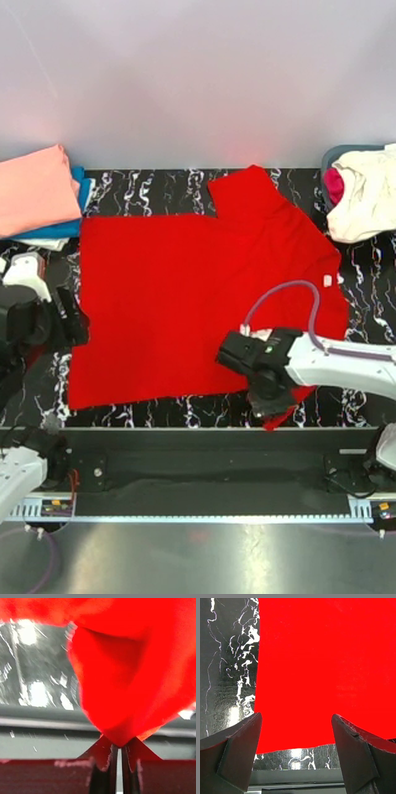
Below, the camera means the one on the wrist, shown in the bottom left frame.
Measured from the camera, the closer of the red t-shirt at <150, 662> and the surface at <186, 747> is the red t-shirt at <150, 662>.
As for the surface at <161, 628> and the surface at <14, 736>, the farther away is the surface at <14, 736>.
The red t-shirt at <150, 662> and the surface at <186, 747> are 13.2cm apart.
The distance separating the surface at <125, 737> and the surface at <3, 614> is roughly 9.9cm.
